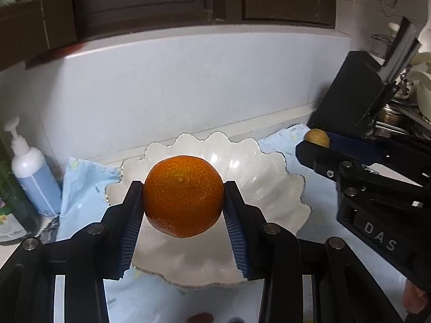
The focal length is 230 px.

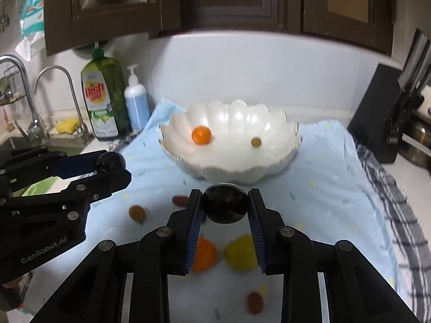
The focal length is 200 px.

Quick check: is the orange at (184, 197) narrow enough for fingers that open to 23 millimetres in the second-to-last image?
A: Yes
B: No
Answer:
B: No
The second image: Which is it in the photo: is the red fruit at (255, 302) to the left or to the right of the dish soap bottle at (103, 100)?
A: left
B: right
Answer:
B: right
